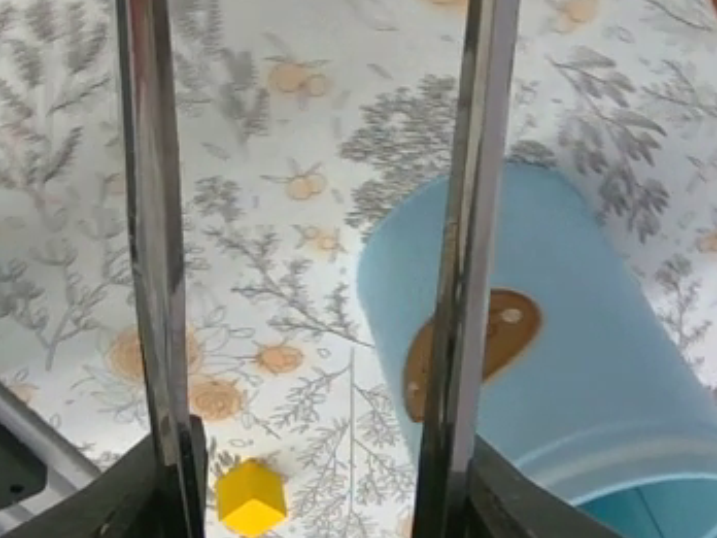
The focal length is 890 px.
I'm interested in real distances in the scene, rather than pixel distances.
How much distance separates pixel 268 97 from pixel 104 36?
0.199 feet

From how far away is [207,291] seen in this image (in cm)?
37.3

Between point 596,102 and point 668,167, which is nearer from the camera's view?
point 596,102

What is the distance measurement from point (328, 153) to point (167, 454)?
23.8cm

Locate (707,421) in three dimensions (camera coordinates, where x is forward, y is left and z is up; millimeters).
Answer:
(271, -105, -46)

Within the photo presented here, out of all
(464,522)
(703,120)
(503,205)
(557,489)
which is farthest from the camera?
(703,120)

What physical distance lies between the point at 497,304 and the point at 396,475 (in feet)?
0.68

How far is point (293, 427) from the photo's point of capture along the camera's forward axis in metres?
0.44

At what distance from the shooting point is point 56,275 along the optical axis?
0.35 meters

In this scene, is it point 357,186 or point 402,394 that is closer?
point 402,394

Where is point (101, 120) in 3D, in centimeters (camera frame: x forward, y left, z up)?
(31.5, 9.1, 5.2)

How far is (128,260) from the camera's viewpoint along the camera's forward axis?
13.98 inches

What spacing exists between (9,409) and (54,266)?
0.276 feet

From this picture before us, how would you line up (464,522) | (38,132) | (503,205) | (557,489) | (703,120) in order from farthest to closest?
1. (703,120)
2. (503,205)
3. (38,132)
4. (557,489)
5. (464,522)

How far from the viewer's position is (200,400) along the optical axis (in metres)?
0.41

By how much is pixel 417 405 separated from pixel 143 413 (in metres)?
0.16

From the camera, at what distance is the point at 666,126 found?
0.37 m

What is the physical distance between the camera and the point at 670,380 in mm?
281

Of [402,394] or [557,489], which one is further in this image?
[402,394]

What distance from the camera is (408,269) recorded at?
1.129ft

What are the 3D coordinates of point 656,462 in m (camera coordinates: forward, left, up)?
(0.248, -0.082, -0.054)

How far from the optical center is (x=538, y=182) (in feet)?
1.18
